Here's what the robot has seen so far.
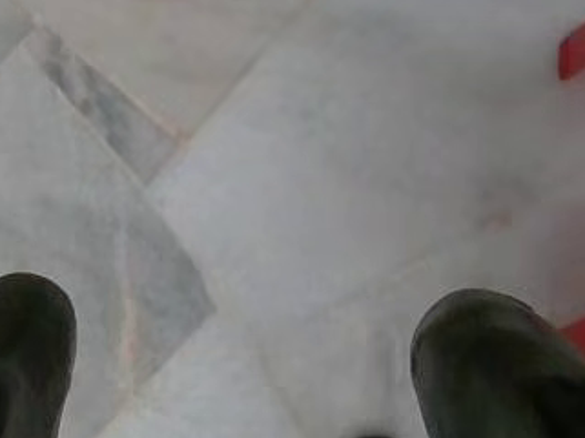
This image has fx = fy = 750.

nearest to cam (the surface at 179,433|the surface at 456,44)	The surface at 179,433.
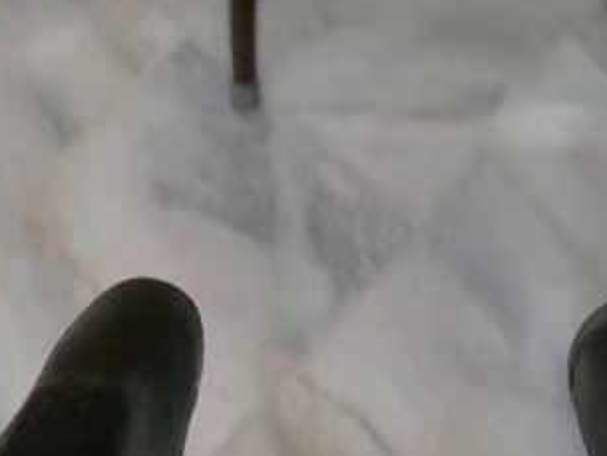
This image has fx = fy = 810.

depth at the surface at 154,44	717 mm.
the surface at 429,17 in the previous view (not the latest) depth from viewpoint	704 mm.
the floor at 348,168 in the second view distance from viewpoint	669 mm.
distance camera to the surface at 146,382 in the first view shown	616 mm.
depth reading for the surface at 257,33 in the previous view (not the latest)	700 mm.
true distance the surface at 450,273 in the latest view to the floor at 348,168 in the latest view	120 mm.
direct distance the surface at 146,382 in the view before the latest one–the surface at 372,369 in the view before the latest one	192 mm.
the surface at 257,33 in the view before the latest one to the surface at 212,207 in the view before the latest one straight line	169 mm.
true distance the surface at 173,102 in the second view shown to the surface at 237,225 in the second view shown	123 mm.
